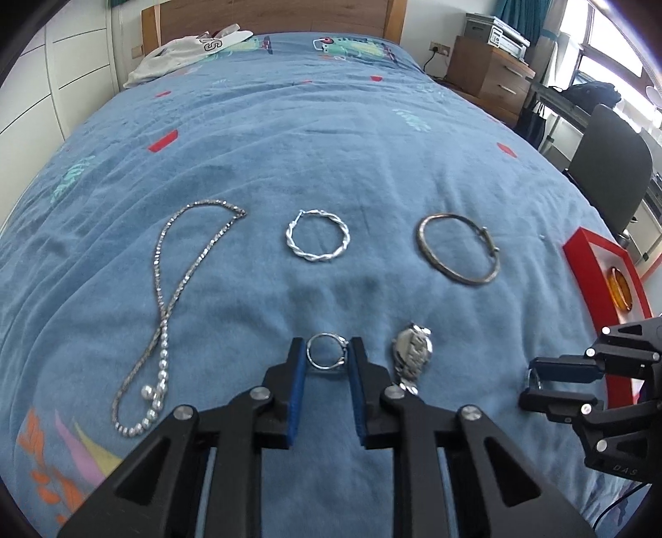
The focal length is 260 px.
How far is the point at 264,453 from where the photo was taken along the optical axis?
0.094 meters

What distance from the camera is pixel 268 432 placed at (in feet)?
0.216

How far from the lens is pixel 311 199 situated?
0.177m

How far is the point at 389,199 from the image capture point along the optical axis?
0.615 feet

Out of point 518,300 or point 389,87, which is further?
point 389,87

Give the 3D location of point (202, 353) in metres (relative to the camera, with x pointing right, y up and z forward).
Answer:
(-0.064, -0.038, 0.114)

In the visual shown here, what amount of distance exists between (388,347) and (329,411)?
45 millimetres

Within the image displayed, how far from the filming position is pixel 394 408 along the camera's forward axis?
72 millimetres

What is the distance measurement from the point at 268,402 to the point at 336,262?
3.73 inches

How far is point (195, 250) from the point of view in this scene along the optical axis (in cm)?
14.5

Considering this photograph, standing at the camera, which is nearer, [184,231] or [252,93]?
[184,231]

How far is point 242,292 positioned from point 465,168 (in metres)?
0.272

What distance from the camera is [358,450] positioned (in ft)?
0.327

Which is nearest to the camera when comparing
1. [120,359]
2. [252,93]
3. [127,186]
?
[120,359]

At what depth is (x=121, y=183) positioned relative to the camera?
178 mm

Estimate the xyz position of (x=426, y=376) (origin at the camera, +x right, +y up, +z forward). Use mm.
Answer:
(52, -52, 121)

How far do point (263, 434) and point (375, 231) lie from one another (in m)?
0.140

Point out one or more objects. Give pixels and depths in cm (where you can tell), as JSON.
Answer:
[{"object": "white garment", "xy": [186, 50]}, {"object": "twisted silver bracelet", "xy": [317, 241]}, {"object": "silver pearl necklace", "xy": [166, 315]}, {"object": "bronze bangle", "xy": [457, 248]}, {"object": "silver watch", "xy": [412, 352], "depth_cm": 12.7}, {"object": "chair", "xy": [612, 174]}]
